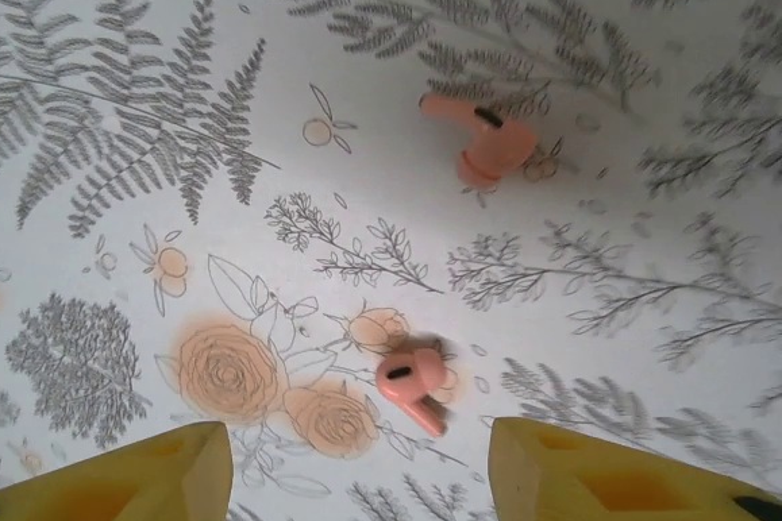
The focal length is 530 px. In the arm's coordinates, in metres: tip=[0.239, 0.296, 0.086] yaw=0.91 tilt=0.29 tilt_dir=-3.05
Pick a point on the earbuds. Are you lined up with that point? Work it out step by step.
Earbuds: at (411, 382)
Going straight down, the gripper lands at: (404, 301)
Offset right in the picture ≈ 0.003 m
Offset up in the picture ≈ -0.022 m
Picture right, in the arm's axes = (cos(yaw), sin(yaw)) = (cos(0.91), sin(0.91)) = (0.614, 0.790)
Picture up, in the arm's axes = (-sin(yaw), cos(yaw)) = (-0.790, 0.614)
Move = offset right × picture right + offset up × picture up = 0.003 × (0.614, 0.790) + (-0.022) × (-0.790, 0.614) = (0.019, -0.011) m
Goal = tip + move = (0.239, 0.296) + (0.019, -0.011) = (0.258, 0.285) m
Distance to move = √(0.019² + (-0.011)²) = 0.022 m
Lined up (within 0.02 m)? 0.022 ≥ 0.02, so no
